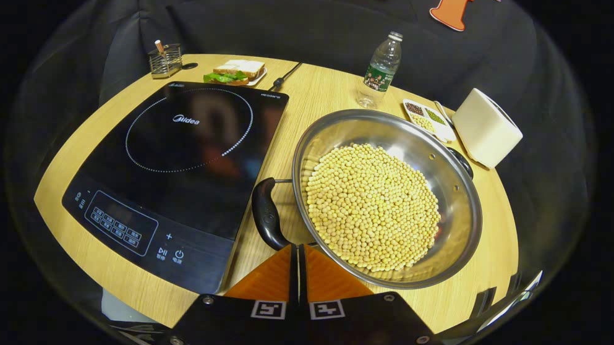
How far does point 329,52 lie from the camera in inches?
21.99

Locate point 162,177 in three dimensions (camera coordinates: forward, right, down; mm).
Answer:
(175, -155, 9)

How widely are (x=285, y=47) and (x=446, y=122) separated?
59.3 centimetres

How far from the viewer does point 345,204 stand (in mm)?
242

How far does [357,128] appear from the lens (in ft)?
0.965

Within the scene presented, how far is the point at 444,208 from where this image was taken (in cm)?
25.4

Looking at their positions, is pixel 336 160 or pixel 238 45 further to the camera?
pixel 238 45

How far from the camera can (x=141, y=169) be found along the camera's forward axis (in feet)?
0.567

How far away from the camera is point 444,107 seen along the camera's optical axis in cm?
59.5

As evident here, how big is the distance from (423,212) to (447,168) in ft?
0.315

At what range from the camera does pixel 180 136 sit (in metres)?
0.214

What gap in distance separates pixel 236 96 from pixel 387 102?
0.406 metres

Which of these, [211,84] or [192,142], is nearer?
[192,142]

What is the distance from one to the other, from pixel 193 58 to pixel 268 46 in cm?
28.0

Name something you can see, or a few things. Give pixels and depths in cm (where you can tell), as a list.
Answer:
- wire holder [165, 60]
- wooden table [324, 96]: 44.3 cm
- water bottle [380, 70]
- cable [280, 80]
- steel pot [454, 220]: 23.1 cm
- black induction cooktop [177, 170]: 18.5 cm

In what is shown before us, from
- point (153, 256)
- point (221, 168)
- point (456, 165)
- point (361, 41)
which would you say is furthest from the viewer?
point (361, 41)

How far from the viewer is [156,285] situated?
13.4 centimetres

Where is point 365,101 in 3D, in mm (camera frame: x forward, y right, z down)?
(433, 143, -188)
